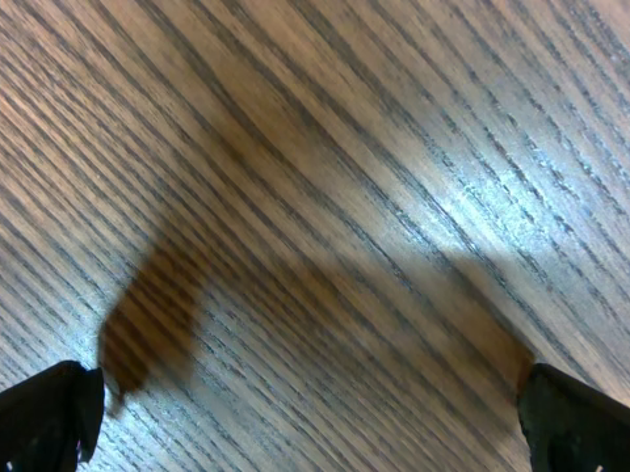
Input: What's the depth to the point at <471, 181> (m)?
Output: Maybe 0.088 m.
Input: Find the depth of the point at <385, 312>. Use m.
Output: It's 0.094 m away.
Input: How far off is the point at <222, 357> from whoever took this picture (m)?
Output: Somewhere near 0.097 m.
Input: For this image, determine the depth of the point at <524, 452>. Use m.
Output: 0.102 m from the camera.
Input: How far into the scene is the point at <411, 186>, counting from the camera (m)?
Output: Its depth is about 0.088 m.
Input: Depth to the point at <310, 220>, please. Use m.
Output: I'd estimate 0.090 m.
Input: What distance separates the point at <538, 121> from the camera (m)?
Output: Around 0.086 m.
